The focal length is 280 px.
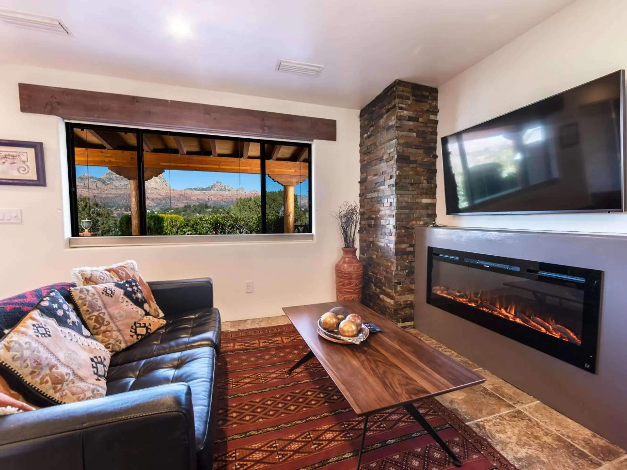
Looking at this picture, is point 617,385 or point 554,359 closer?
point 617,385

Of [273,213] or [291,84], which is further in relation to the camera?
[273,213]

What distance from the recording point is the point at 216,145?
3.18 m

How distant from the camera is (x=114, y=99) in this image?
269cm

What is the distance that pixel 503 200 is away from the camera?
204 cm

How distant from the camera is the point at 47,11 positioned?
1855mm

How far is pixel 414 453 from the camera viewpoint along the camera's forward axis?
1.32 m

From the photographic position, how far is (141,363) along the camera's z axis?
4.82 feet

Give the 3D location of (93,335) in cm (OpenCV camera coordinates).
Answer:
(-116, 54, 154)

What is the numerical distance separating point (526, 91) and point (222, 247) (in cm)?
298

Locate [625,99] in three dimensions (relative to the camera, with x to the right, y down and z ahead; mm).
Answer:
(1629, -706, 1402)

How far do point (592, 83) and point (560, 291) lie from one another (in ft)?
3.81

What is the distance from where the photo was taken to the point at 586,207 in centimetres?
155

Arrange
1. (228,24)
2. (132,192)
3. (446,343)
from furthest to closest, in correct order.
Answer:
(132,192)
(446,343)
(228,24)

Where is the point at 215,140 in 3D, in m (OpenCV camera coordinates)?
(-1.08, -1.05, 3.16)

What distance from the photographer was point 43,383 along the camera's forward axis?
38.0 inches

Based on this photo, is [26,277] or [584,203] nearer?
[584,203]

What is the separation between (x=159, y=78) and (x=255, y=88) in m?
0.88

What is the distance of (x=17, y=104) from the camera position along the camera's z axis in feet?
8.23

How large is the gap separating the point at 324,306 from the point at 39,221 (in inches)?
104

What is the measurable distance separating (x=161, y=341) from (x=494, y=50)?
10.5 ft

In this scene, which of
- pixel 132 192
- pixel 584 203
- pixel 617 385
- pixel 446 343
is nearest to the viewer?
pixel 617 385

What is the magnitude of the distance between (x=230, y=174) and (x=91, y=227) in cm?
144
